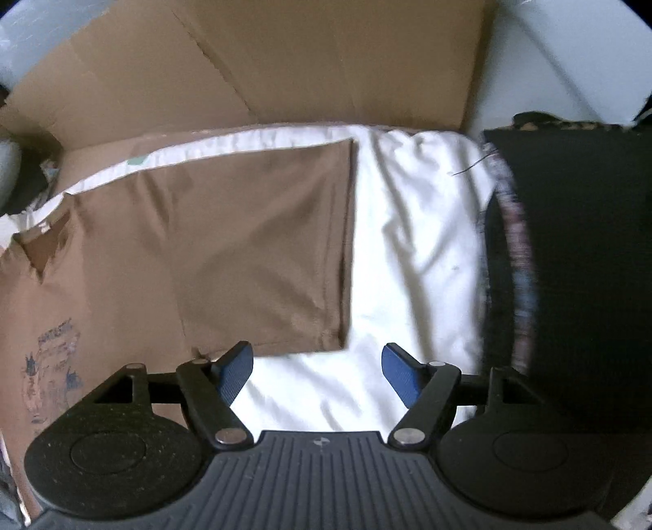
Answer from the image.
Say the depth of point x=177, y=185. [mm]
287 mm.
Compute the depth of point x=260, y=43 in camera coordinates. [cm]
19.2 cm.
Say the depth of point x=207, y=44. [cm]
19.3 cm.
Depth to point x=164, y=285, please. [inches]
10.0 in.
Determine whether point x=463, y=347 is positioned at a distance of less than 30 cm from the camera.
Yes.
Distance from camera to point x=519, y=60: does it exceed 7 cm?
Yes.
